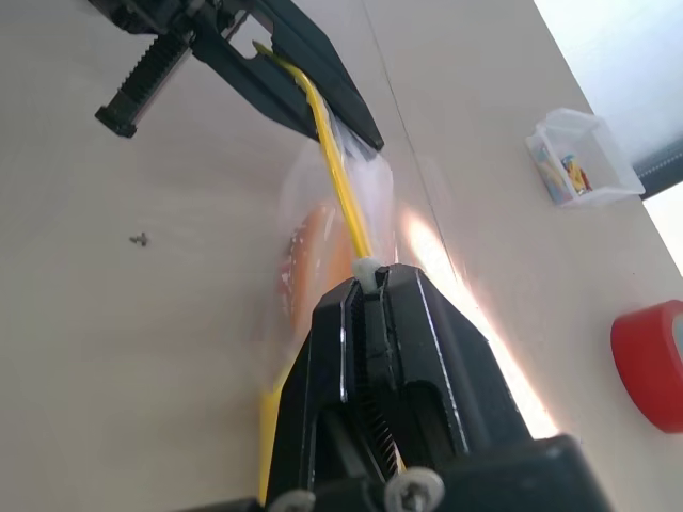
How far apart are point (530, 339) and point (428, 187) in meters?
0.154

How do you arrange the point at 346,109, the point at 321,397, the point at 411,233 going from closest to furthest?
the point at 321,397 → the point at 346,109 → the point at 411,233

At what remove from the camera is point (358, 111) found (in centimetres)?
15.2

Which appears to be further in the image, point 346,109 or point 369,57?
point 369,57

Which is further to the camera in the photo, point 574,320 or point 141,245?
point 574,320

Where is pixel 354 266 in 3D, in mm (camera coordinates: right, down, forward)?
(4, 2, 92)

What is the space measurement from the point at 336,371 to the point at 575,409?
361 millimetres

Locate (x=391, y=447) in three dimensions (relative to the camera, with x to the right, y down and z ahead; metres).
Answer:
(0.009, 0.031, 0.068)

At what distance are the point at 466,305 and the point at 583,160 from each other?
323mm

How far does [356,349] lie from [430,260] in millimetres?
262

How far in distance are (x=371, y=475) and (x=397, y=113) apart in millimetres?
356

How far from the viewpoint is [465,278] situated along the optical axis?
1.098 feet

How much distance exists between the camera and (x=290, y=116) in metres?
0.153

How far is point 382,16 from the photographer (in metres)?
0.432

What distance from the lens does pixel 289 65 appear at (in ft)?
0.500

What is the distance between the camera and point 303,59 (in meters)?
0.153

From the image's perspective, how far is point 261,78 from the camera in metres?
0.151

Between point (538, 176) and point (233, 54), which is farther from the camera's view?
point (538, 176)

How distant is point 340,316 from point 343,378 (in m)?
0.013

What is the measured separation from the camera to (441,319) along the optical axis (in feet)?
0.222

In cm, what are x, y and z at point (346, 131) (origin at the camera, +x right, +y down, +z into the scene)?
(0.4, -4.6, 15.6)

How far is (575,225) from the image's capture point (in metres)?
0.468

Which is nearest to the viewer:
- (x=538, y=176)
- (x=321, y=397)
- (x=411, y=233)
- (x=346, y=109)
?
(x=321, y=397)
